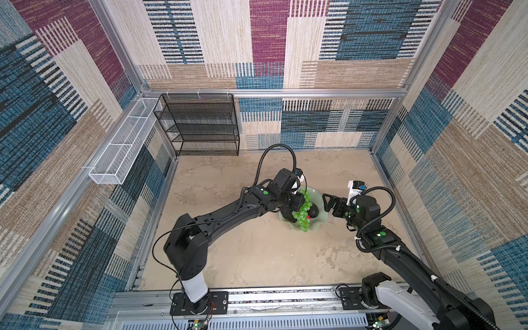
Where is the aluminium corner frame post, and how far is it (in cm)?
(388, 128), 112.4 cm
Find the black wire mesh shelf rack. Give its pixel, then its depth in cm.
(196, 124), 112.3 cm
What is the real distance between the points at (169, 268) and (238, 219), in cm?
19.4
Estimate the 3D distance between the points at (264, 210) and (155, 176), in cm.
74.1
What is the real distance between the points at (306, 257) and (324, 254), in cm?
7.6
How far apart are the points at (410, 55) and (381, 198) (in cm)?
64.0
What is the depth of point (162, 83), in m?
0.935
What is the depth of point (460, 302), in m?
0.419
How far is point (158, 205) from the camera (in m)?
1.073
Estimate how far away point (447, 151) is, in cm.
76.2
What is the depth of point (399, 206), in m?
1.044
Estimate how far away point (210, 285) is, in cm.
79.4
